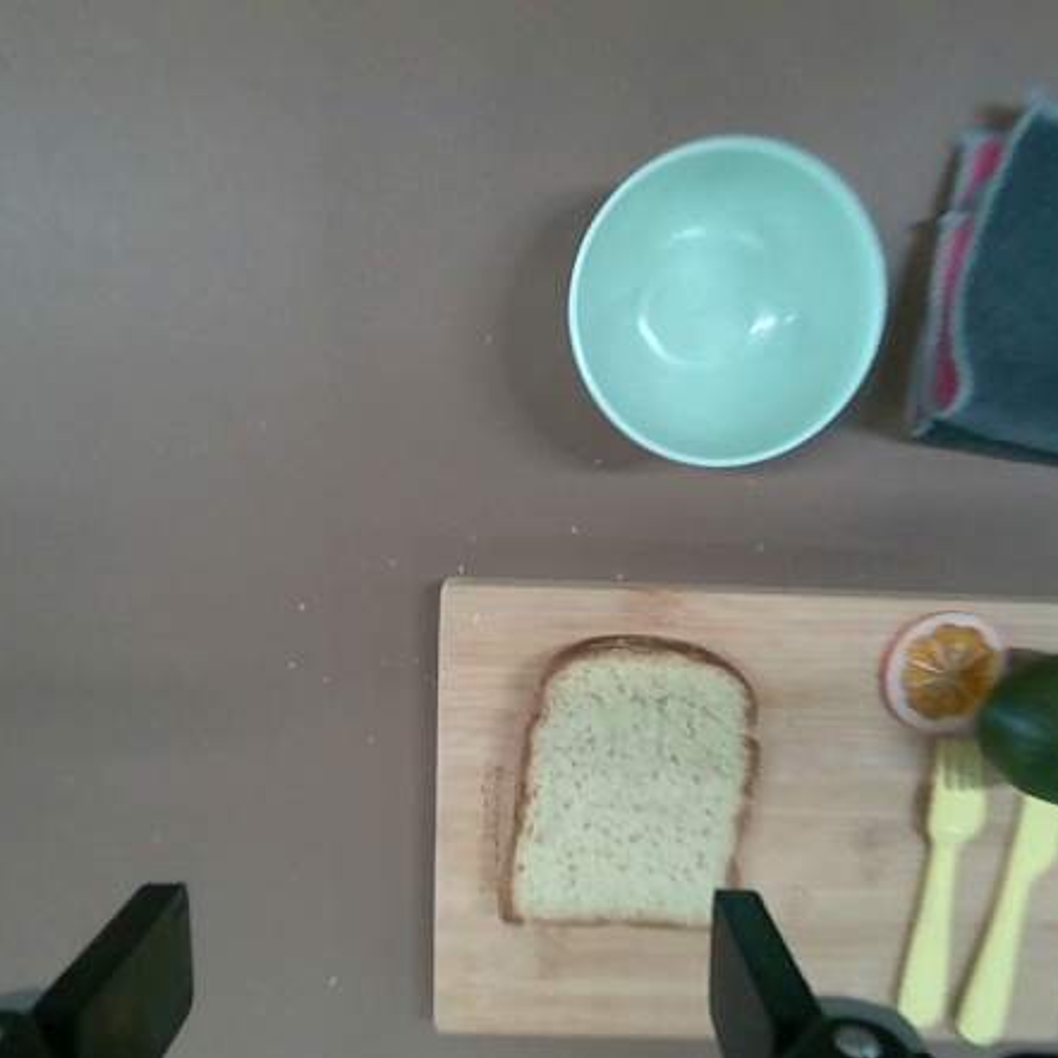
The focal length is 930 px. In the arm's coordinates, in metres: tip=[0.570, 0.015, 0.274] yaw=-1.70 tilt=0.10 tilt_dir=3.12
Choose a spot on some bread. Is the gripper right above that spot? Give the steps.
Bread: pixel (640, 764)
Where the gripper would land: (483, 588)
Offset right in the image ~ 0.070 m
Offset up in the image ~ -0.081 m
Image right, in the arm's axes = (cos(yaw), sin(yaw)) = (cos(-1.70), sin(-1.70)) = (-0.129, -0.992)
Image up, in the arm's axes = (-sin(yaw), cos(yaw)) = (0.992, -0.129)
Move = offset right * image right + offset up * image up = 0.070 * (-0.129, -0.992) + (-0.081) * (0.992, -0.129) = (-0.089, -0.059) m
Goal = tip + move = (0.570, 0.015) + (-0.089, -0.059) = (0.481, -0.044) m
Distance to move = sqrt((-0.089)**2 + (-0.059)**2) = 0.107 m
Lined up (within 0.02 m)? 0.107 >= 0.02, so no
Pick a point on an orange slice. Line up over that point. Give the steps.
Orange slice: pixel (941, 664)
Where the gripper would land: (483, 588)
Offset right in the image ~ 0.209 m
Offset up in the image ~ -0.037 m
Image right, in the arm's axes = (cos(yaw), sin(yaw)) = (cos(-1.70), sin(-1.70)) = (-0.129, -0.992)
Image up, in the arm's axes = (-sin(yaw), cos(yaw)) = (0.992, -0.129)
Move = offset right * image right + offset up * image up = 0.209 * (-0.129, -0.992) + (-0.037) * (0.992, -0.129) = (-0.064, -0.203) m
Goal = tip + move = (0.570, 0.015) + (-0.064, -0.203) = (0.506, -0.188) m
Distance to move = sqrt((-0.064)**2 + (-0.203)**2) = 0.213 m
Lined up before moving (within 0.02 m)? 0.213 >= 0.02, so no
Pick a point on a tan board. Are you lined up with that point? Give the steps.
Tan board: pixel (831, 850)
Where the gripper would land: (483, 588)
Offset right in the image ~ 0.167 m
Offset up in the image ~ -0.136 m
Image right, in the arm's axes = (cos(yaw), sin(yaw)) = (cos(-1.70), sin(-1.70)) = (-0.129, -0.992)
Image up, in the arm's axes = (-sin(yaw), cos(yaw)) = (0.992, -0.129)
Move = offset right * image right + offset up * image up = 0.167 * (-0.129, -0.992) + (-0.136) * (0.992, -0.129) = (-0.156, -0.148) m
Goal = tip + move = (0.570, 0.015) + (-0.156, -0.148) = (0.414, -0.133) m
Distance to move = sqrt((-0.156)**2 + (-0.148)**2) = 0.215 m
Lined up (within 0.02 m)? 0.215 >= 0.02, so no
